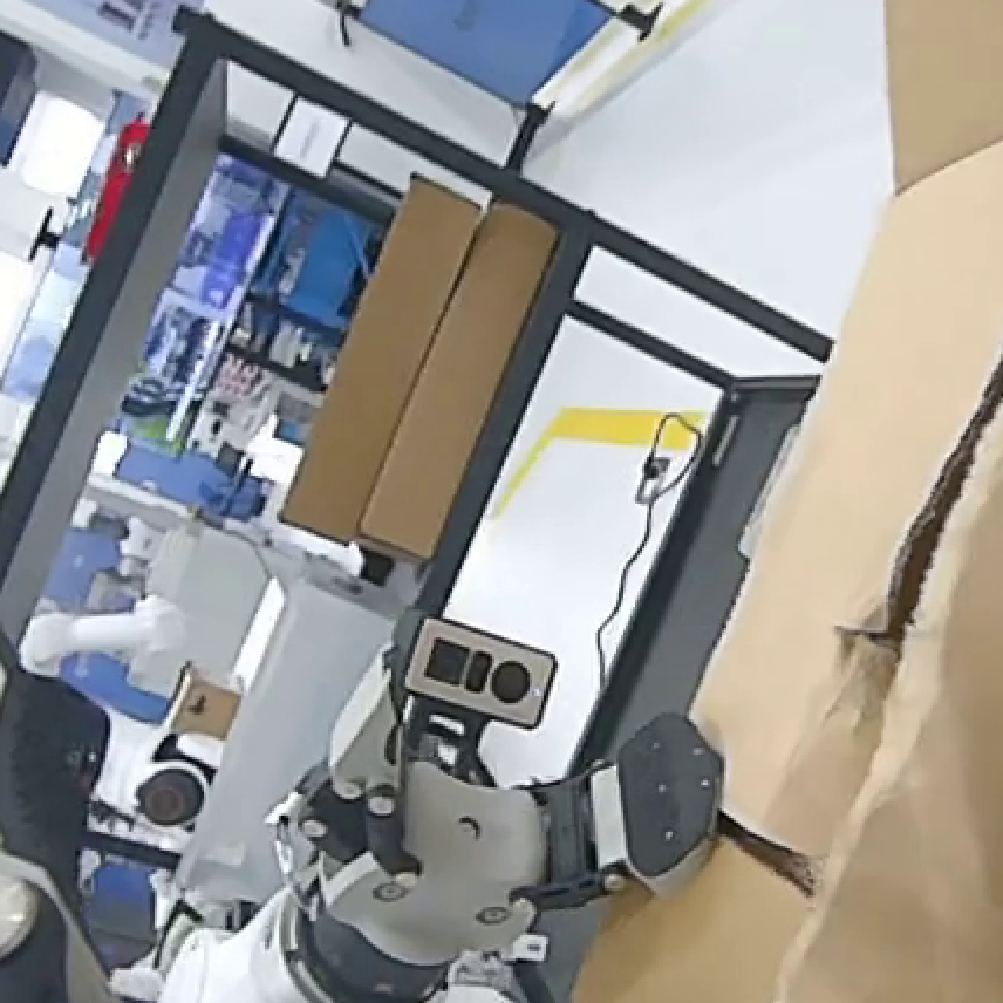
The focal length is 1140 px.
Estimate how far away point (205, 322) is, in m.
3.689
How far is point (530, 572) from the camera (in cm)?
261.3
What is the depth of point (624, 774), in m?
0.403
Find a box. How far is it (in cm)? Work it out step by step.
Position in the image: (430, 240)
Edges: (314, 533), (447, 190)
Span in the image = √((447 − 314)² + (533 − 190)²) = 368 px
Real span ≈ 29.2 cm
Distance = focal length × real span / span in the image = 1140 × 29.2 / 368 = 90.5 cm
